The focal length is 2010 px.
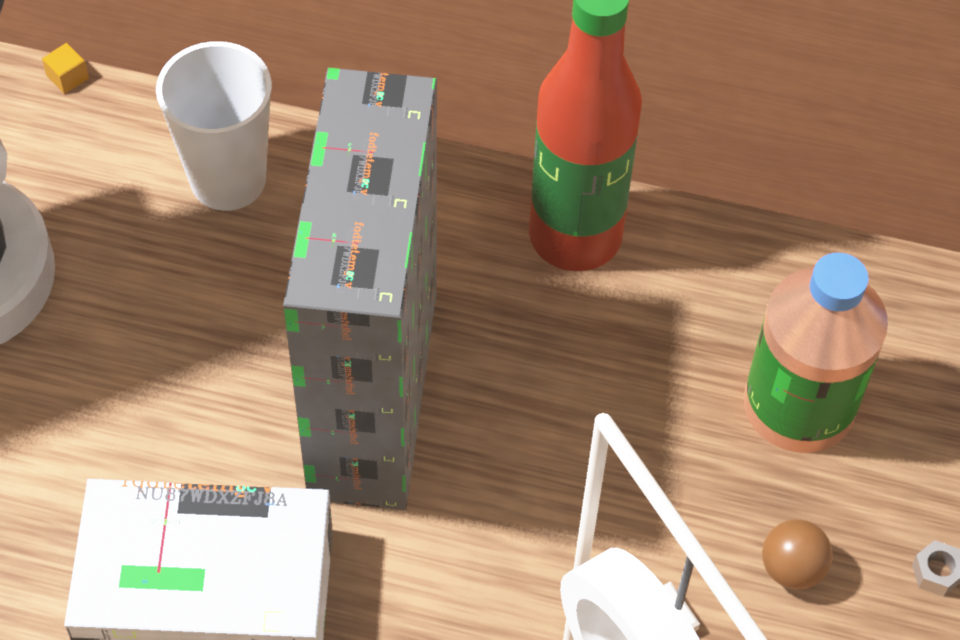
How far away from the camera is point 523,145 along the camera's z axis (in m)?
1.68

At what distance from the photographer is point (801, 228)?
1.29 m

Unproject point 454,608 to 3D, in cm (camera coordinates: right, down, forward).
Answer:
(-1.5, 16.5, 114.8)

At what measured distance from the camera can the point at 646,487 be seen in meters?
0.85

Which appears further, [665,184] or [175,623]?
[665,184]

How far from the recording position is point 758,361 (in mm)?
1168

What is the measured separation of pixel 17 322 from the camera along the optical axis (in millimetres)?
1223

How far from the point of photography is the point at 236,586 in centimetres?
109.6

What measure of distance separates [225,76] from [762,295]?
36.2cm

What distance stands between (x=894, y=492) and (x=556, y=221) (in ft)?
0.85

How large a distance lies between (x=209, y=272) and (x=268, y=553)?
0.750ft

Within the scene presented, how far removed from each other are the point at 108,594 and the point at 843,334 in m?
0.43

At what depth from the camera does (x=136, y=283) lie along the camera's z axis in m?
1.26

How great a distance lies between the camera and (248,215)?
4.216ft

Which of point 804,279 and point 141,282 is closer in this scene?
point 804,279

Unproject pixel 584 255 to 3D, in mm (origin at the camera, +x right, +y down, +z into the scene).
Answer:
(65, -40, 1252)

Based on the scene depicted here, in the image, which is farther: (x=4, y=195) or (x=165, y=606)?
(x=4, y=195)
